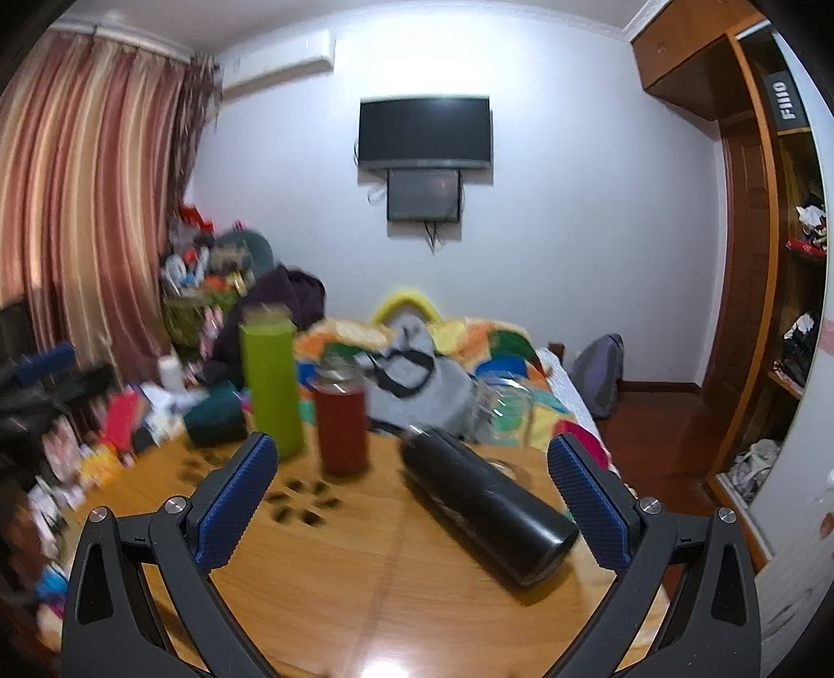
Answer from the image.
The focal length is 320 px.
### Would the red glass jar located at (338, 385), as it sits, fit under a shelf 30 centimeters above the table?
yes

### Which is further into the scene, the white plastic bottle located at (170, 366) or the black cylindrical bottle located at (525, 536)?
white plastic bottle

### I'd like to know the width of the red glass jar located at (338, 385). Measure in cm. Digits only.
5.1

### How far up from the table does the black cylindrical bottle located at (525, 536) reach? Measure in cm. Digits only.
6.3

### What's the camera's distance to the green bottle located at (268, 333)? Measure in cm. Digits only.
31.7

